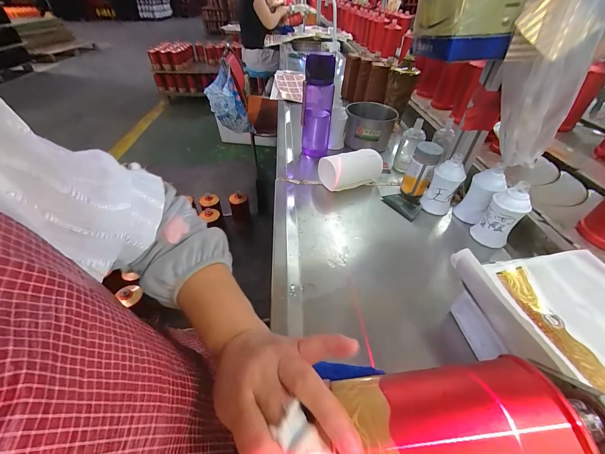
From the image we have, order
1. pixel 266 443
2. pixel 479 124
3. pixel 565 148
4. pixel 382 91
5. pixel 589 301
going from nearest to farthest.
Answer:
pixel 266 443 < pixel 589 301 < pixel 479 124 < pixel 565 148 < pixel 382 91

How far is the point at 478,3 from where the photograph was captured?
0.341 metres

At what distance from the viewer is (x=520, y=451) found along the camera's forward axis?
0.154m

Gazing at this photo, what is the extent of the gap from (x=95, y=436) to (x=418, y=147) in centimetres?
57.9

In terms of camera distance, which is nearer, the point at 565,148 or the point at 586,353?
the point at 586,353

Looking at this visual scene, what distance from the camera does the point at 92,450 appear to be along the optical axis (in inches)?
5.35

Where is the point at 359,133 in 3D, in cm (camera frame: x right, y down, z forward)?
(15.1, -24.6, 68.2)

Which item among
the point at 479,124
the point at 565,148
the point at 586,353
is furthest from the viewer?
the point at 565,148

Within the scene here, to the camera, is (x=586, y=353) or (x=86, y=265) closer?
(x=86, y=265)

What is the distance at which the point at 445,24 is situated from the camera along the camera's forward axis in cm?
35.7

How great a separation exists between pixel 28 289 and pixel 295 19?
2604mm

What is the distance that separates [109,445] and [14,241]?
0.433ft

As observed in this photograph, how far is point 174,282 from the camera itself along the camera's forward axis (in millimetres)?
274

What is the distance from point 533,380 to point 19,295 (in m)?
0.325

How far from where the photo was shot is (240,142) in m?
2.152

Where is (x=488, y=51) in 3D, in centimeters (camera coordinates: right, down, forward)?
(26.6, -25.1, 37.1)

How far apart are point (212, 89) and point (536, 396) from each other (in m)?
1.417

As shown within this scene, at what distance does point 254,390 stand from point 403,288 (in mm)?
620

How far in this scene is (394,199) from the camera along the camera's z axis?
55.6 centimetres

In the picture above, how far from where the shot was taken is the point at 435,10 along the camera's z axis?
39.5cm

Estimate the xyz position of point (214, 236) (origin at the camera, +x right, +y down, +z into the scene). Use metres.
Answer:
(-0.104, 0.011, 0.306)

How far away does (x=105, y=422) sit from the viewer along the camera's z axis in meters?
0.146
